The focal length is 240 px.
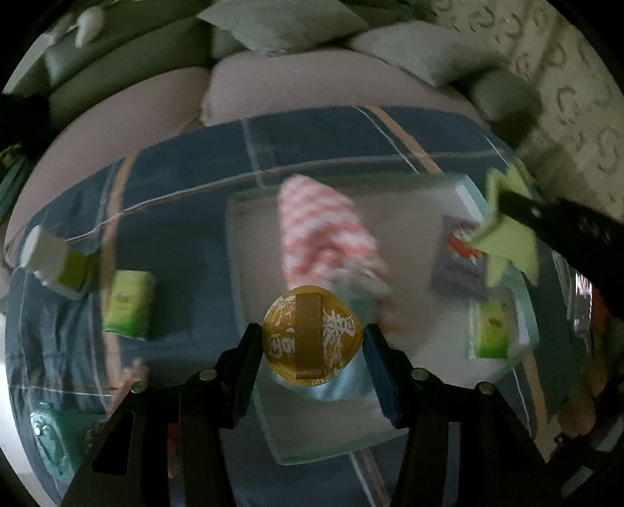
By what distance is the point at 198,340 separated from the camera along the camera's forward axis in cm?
18.6

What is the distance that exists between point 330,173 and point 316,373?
0.748 ft

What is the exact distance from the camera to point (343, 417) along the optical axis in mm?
167

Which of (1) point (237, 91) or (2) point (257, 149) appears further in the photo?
(1) point (237, 91)

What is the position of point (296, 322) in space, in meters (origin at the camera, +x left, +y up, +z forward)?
(0.007, -0.026, 0.113)

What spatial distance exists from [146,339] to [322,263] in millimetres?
175

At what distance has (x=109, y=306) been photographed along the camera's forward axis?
169 millimetres

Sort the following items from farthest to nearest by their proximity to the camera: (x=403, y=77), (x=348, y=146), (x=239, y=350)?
(x=403, y=77)
(x=348, y=146)
(x=239, y=350)

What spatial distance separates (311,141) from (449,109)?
1.350ft

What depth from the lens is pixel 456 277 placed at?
202 mm

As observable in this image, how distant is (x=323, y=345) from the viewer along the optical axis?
109 mm

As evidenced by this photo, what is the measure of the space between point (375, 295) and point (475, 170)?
0.312 m

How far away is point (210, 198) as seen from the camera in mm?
243

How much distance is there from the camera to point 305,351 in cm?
10.8

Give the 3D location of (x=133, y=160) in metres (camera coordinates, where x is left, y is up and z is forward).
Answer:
(0.283, 0.172, 0.275)

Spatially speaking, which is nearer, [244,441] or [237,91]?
[244,441]

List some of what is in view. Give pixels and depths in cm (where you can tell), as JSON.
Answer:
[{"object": "purple packet", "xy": [458, 261], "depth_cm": 20.7}, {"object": "round gold foil packet", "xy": [309, 351], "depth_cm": 10.8}, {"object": "green tissue pack", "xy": [493, 332], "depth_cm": 17.5}, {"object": "teal packet", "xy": [51, 441]}, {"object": "pink-and-white checked cloth", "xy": [328, 234], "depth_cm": 17.4}, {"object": "white bottle", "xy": [51, 261]}]

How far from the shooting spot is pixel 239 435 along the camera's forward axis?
0.155 metres
